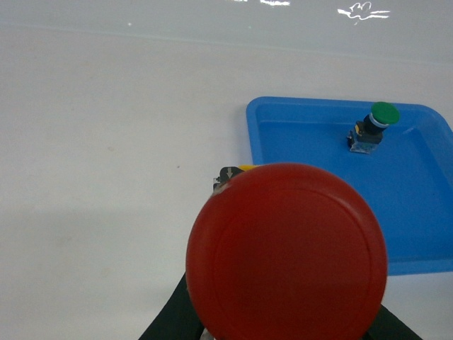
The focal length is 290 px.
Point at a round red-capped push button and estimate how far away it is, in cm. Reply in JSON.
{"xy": [287, 258], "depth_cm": 5.5}
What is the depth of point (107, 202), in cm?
33.5
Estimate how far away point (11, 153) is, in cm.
34.8
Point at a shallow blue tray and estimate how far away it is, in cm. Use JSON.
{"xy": [403, 180], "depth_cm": 41.2}
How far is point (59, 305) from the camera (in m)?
0.277
